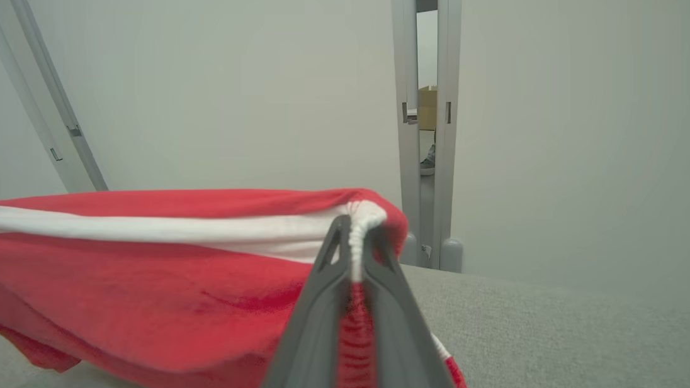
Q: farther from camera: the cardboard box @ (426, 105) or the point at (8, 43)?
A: The point at (8, 43) sits farther back.
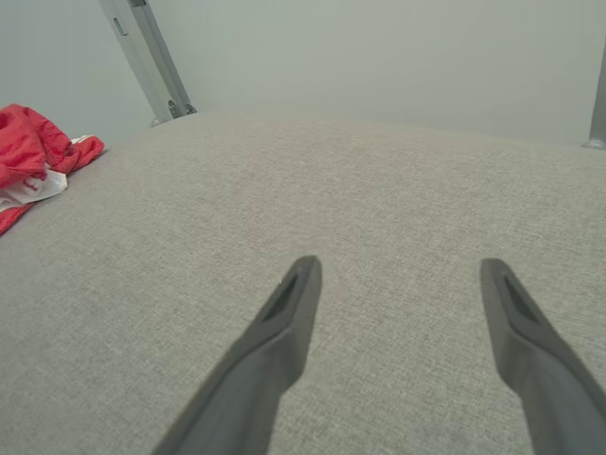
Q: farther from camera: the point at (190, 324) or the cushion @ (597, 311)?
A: The point at (190, 324) sits farther back.
